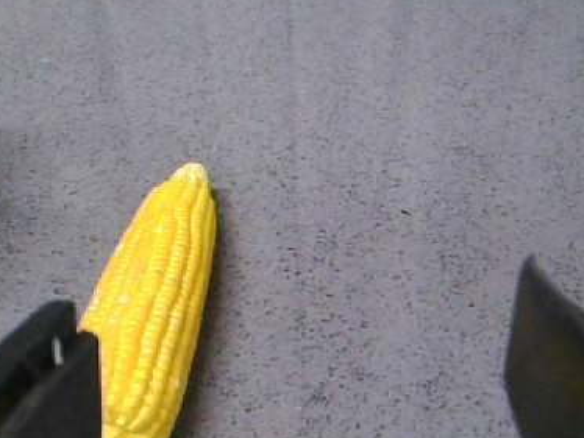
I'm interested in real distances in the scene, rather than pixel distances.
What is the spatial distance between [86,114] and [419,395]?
1.002ft

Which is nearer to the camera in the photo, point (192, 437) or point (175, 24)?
point (192, 437)

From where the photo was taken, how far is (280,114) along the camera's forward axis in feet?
1.72

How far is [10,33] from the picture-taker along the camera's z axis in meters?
0.62

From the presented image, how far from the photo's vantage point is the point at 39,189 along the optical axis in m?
0.47

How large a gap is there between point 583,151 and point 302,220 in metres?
0.19

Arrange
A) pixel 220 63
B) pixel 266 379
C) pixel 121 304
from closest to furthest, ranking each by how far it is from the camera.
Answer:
pixel 121 304
pixel 266 379
pixel 220 63

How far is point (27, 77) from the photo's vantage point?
56.9 cm

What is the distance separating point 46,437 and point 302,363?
27.2cm

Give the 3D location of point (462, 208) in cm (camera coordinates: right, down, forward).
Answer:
(9.8, -0.7, 44.5)

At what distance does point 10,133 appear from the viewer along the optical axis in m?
0.51

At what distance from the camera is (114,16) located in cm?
64.6

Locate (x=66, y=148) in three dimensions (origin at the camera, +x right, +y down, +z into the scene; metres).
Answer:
(-0.147, -0.046, 0.498)

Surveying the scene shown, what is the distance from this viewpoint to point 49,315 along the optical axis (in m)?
0.11

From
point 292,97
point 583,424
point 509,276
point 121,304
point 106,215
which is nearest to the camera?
point 583,424

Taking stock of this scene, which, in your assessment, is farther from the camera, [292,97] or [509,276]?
[292,97]

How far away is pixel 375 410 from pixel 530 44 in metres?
0.36

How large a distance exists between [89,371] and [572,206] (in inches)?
14.99

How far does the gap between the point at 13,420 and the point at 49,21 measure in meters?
0.61

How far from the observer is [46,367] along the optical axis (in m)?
0.10

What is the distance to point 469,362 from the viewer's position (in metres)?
0.36

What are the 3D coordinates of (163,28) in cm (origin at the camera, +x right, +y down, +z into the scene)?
(-10.7, -15.8, 62.6)

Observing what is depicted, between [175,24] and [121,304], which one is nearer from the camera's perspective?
[121,304]
